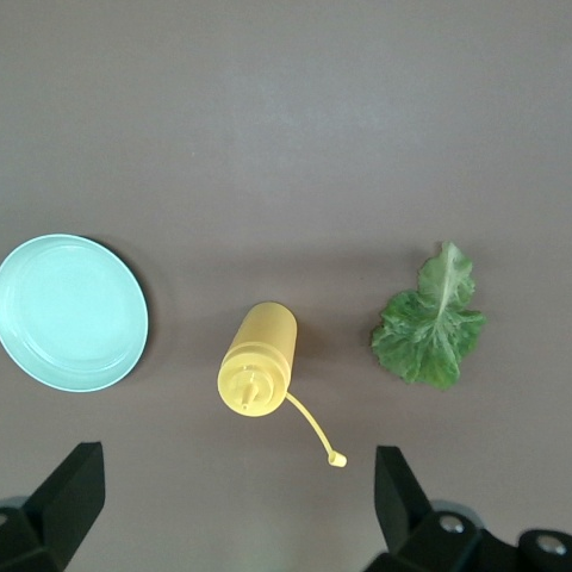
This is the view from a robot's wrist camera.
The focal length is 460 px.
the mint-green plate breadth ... 19.9 cm
